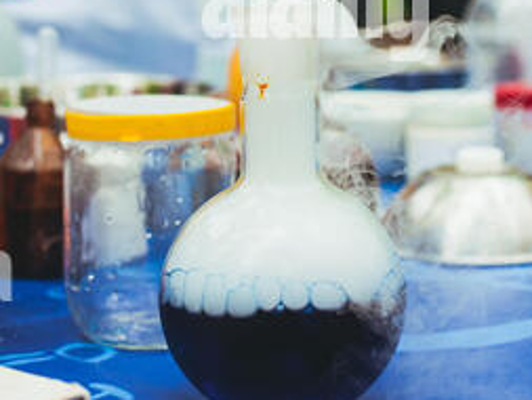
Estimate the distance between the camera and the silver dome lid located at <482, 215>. Around 1.025 m
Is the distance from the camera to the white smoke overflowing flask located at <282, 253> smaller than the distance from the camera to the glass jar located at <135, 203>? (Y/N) Y
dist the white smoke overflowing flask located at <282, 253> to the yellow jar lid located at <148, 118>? Around 0.125 m
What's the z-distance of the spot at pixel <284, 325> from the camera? Around 0.775 m
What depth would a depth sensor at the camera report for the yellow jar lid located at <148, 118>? Around 0.871 m
